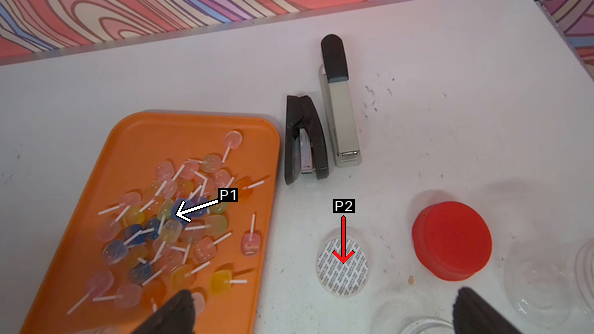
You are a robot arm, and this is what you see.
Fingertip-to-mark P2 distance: 196 mm.
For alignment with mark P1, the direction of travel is left.
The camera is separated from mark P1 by 295 mm.
